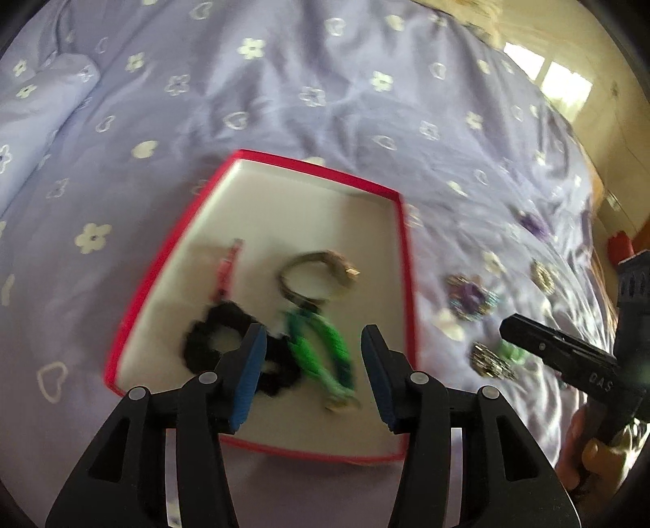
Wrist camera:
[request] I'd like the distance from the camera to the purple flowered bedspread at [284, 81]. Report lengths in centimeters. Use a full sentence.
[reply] The purple flowered bedspread at [284, 81] sits 33.3 centimeters from the camera.
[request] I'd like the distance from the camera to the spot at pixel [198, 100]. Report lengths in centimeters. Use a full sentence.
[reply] The spot at pixel [198, 100] sits 31.0 centimeters from the camera.
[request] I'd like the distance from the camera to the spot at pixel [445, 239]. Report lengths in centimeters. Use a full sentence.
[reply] The spot at pixel [445, 239] sits 29.4 centimeters from the camera.
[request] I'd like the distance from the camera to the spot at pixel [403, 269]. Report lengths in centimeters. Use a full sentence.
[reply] The spot at pixel [403, 269] sits 23.4 centimeters from the camera.
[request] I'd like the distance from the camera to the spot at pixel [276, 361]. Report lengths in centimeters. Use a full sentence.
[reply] The spot at pixel [276, 361] sits 16.1 centimeters from the camera.
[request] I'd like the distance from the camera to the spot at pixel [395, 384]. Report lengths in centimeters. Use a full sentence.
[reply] The spot at pixel [395, 384] sits 7.3 centimeters from the camera.
